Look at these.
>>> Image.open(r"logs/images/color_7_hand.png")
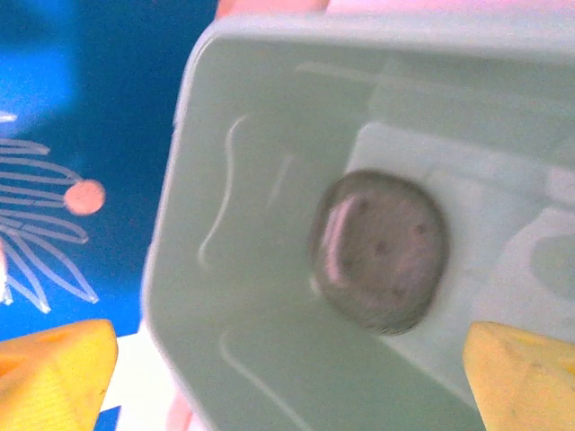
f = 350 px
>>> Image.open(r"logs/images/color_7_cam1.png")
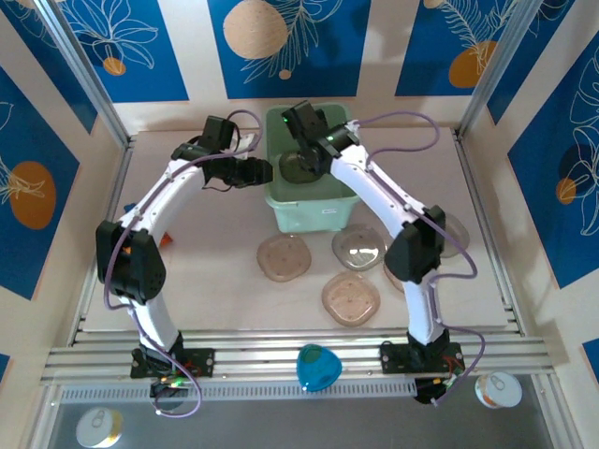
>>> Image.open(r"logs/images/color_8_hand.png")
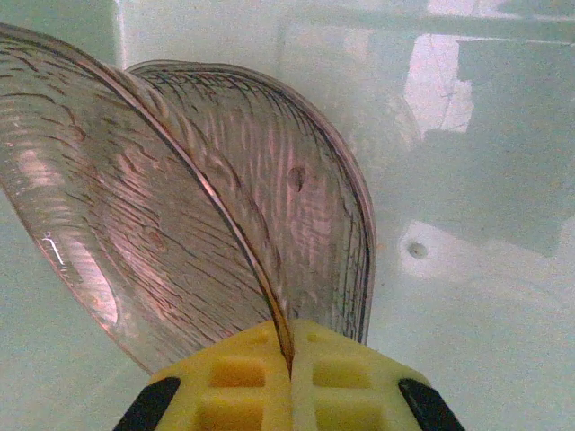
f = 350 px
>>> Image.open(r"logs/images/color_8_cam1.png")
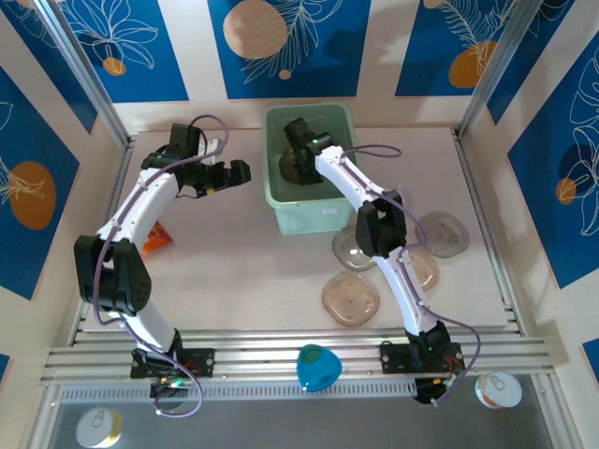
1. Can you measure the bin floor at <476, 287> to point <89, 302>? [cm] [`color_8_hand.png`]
16.2 cm
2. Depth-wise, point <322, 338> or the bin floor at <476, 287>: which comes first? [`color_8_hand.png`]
Point <322, 338>
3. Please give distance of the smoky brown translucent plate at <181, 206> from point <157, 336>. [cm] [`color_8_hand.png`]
7.2 cm
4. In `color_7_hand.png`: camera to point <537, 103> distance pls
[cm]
26.0 cm
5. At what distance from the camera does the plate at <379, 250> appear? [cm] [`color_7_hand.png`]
34.6 cm
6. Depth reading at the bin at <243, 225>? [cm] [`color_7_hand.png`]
32.3 cm
